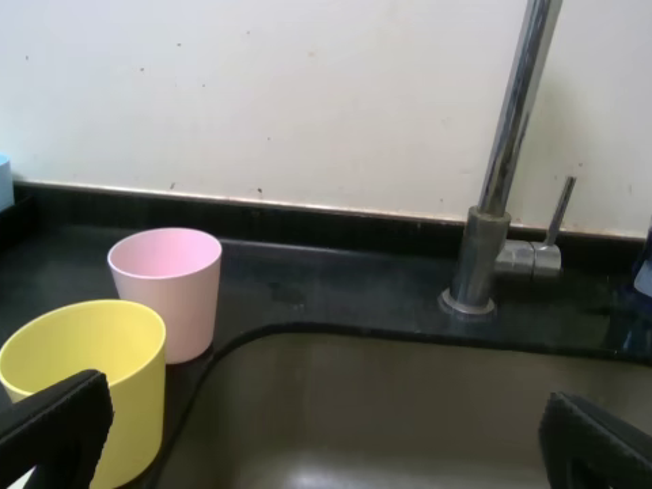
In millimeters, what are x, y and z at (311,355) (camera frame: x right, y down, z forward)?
(-12, 97, 388)

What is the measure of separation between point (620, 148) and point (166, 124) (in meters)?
0.478

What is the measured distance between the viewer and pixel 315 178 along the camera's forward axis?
1.603 ft

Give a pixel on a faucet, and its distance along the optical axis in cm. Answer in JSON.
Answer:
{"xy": [505, 177], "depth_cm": 37.2}

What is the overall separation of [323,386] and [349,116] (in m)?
0.268

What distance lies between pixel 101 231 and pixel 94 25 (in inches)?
8.49

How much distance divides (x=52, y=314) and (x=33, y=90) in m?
0.339

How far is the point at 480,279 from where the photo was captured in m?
0.399

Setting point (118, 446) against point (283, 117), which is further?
point (283, 117)

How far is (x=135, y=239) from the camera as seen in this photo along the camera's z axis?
0.335m

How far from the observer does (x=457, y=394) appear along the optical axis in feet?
1.312

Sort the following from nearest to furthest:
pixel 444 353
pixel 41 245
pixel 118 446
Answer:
pixel 118 446 < pixel 444 353 < pixel 41 245

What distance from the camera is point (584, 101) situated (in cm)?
44.5

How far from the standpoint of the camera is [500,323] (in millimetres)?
401

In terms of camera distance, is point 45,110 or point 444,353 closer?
point 444,353

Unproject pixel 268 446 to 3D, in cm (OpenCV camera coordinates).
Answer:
(-5.3, 18.4, 40.3)

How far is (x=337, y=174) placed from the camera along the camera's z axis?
485 mm

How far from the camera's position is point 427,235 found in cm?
48.8

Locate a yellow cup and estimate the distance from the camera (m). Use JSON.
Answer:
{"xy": [137, 405], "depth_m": 0.219}

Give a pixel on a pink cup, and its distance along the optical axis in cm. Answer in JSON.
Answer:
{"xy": [166, 294], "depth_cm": 29.2}
